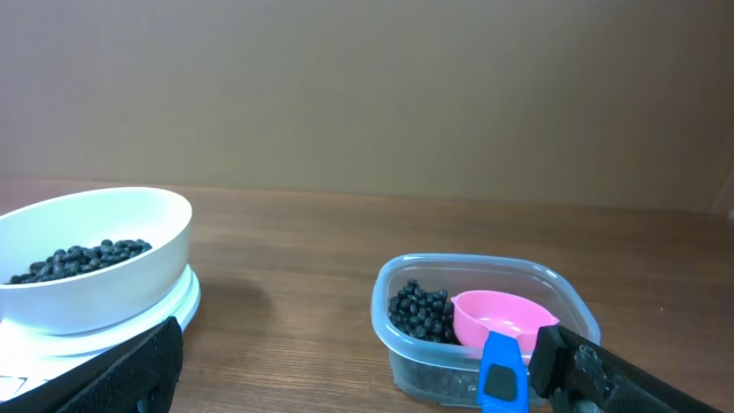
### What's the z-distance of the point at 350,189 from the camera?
64.1 cm

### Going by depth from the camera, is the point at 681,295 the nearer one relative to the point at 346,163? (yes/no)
yes

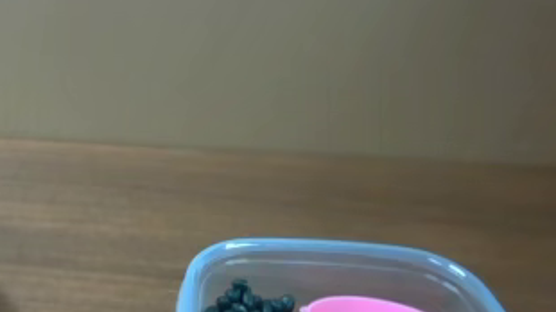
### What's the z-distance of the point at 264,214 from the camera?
51.8 cm

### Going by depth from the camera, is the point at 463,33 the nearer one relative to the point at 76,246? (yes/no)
no

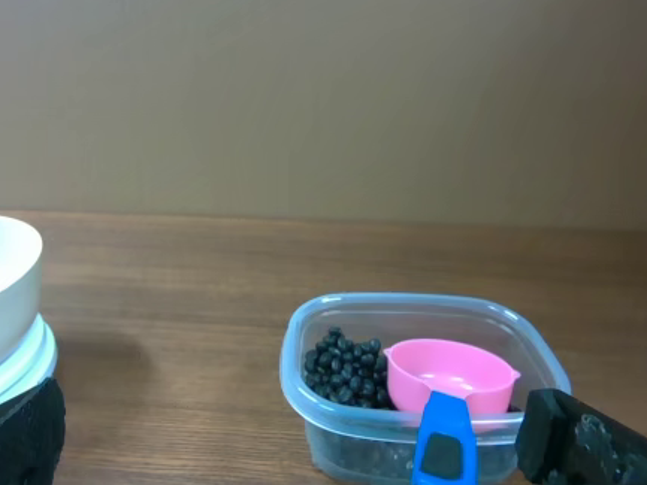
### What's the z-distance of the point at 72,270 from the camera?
49.4 cm

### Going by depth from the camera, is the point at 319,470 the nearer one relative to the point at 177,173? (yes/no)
yes

